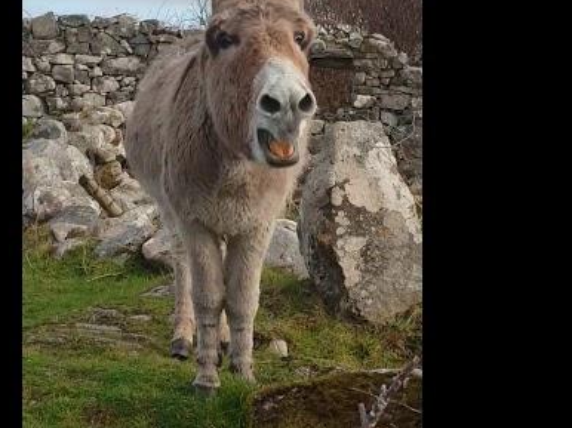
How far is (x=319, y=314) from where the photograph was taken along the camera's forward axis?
3.08 metres

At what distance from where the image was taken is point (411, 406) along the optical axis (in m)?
2.62

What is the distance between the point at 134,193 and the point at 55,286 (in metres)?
0.58

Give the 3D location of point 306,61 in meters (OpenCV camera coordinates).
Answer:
(0.06, -0.44, 2.60)

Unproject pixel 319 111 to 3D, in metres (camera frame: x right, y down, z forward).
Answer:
(0.12, -0.36, 3.13)

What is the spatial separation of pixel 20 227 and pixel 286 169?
0.92 m

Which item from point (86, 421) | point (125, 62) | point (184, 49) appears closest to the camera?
point (86, 421)

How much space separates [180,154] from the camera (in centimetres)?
315

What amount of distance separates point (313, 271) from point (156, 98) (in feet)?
2.96

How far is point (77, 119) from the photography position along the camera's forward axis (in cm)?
386

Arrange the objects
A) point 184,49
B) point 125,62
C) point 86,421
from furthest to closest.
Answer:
point 125,62
point 184,49
point 86,421

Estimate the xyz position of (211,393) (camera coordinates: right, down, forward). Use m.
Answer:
(-0.23, 0.56, 2.81)

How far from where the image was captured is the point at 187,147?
3.11 meters

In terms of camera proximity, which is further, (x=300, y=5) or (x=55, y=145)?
(x=55, y=145)

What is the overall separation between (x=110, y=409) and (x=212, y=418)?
314 mm

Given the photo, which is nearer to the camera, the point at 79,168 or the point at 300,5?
the point at 300,5

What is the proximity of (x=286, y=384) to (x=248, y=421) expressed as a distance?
17 centimetres

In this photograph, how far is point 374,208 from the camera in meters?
3.30

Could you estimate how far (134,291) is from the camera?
3369mm

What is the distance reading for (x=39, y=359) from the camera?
2782 mm

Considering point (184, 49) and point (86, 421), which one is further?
point (184, 49)

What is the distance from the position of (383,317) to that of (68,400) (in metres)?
1.04

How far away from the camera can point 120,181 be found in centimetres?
368
